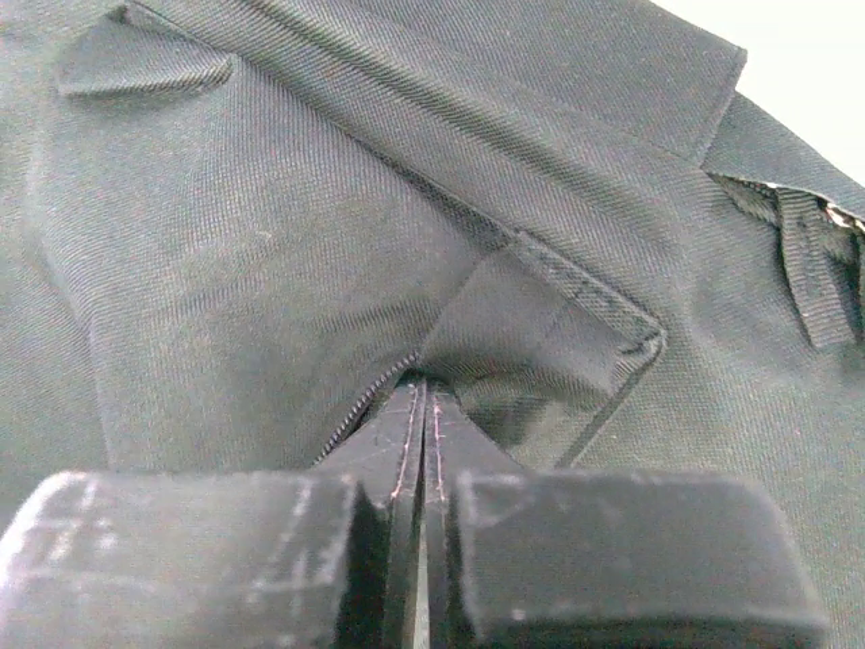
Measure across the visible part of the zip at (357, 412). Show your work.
True span ≈ 4.2 cm
Edges: (317, 455), (415, 350)
Span in the image = sqrt((415 - 317)^2 + (455 - 350)^2) = 144 px
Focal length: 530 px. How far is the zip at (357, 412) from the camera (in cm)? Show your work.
Distance from the camera = focal length * true span / span in the image = 530 * 4.2 / 144 = 15.5 cm
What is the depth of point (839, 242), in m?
0.137
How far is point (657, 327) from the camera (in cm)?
13.4
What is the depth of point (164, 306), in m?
0.143
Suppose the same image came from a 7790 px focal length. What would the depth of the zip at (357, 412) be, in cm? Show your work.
Distance from the camera = focal length * true span / span in the image = 7790 * 4.2 / 144 = 227.2 cm
